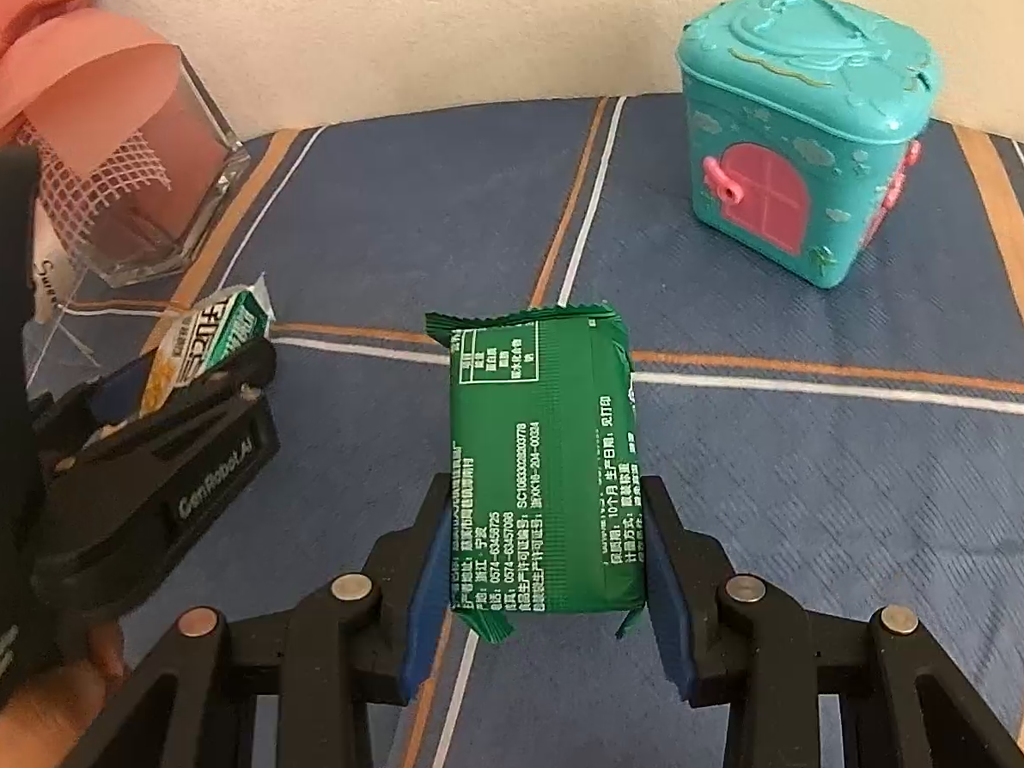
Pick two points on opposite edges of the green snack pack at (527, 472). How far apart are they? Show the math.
Physical span ≈ 3.9 cm
Opposite edges: (453, 478), (636, 464)
Span in the image = √((636 - 453)² + (478 - 464)²) = 184 px
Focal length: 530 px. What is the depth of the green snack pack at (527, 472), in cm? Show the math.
Distance = focal length · physical span / span in the image = 530 · 3.9 / 184 = 11.2 cm
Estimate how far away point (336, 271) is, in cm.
23.5
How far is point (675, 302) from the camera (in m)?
0.187
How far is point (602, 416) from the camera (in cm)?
11.4
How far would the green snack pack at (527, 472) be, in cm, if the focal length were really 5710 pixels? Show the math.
Distance = focal length · physical span / span in the image = 5710 · 3.9 / 184 = 121.0 cm
